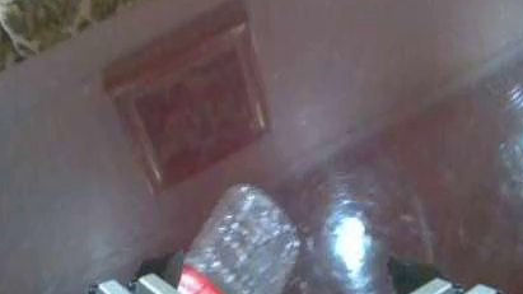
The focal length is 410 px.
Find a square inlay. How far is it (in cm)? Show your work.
Pixel: (186, 89)
Endpoints: (130, 130), (257, 62)
Size in pixels = √((257 − 130)² + (130 − 62)²) = 144 px
True size ≈ 15.8 cm
Distance from the camera = focal length × true size ÷ size in pixels = 410 × 15.8 ÷ 144 = 45.0 cm
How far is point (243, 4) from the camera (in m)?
0.572
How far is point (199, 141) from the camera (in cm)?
43.5
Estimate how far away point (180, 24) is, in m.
0.578
